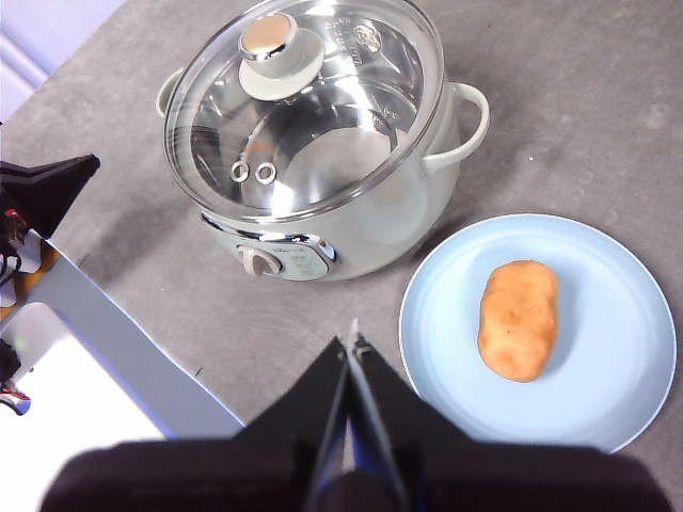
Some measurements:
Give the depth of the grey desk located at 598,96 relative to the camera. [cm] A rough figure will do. 47 centimetres
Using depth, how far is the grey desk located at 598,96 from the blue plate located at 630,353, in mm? 254 millimetres
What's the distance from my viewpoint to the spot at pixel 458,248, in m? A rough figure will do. 0.42 metres
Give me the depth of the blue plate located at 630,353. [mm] 365 millimetres
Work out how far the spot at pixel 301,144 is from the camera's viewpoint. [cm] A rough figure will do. 52 centimetres
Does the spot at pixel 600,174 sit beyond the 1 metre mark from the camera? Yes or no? no
